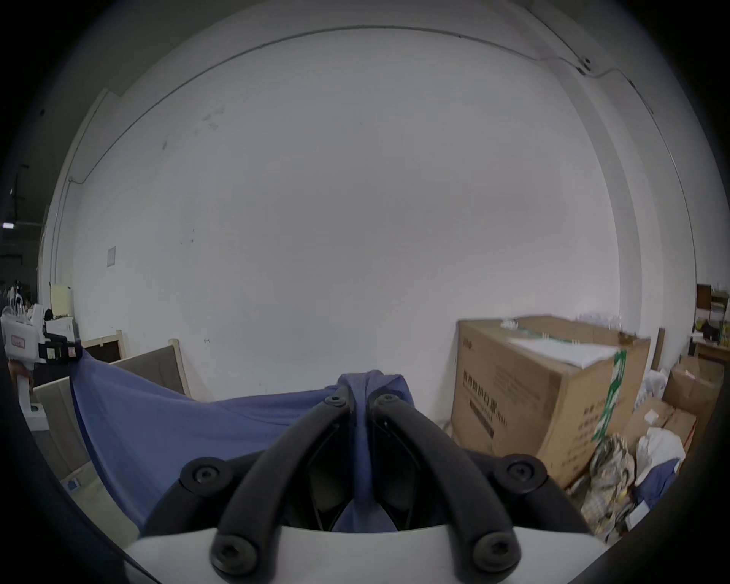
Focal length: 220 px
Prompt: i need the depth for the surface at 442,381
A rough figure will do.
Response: Approximately 90 cm.

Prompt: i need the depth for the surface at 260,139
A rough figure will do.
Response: Approximately 89 cm.

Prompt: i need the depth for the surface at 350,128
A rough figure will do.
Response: Approximately 86 cm.

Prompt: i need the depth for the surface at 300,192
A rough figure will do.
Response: Approximately 89 cm.

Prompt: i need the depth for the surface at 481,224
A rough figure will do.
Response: Approximately 85 cm.

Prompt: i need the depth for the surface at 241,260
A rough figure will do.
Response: Approximately 93 cm.

